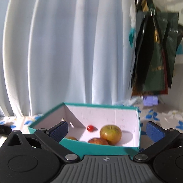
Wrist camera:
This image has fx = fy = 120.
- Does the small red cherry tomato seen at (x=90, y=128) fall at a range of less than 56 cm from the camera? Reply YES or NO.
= YES
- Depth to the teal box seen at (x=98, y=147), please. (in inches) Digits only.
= 8.5
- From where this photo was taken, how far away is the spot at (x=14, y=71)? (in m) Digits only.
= 0.518
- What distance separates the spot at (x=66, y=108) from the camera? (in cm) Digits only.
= 47.1
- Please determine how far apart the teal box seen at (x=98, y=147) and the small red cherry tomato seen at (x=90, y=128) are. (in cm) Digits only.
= 22.4
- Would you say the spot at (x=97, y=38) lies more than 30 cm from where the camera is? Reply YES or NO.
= YES
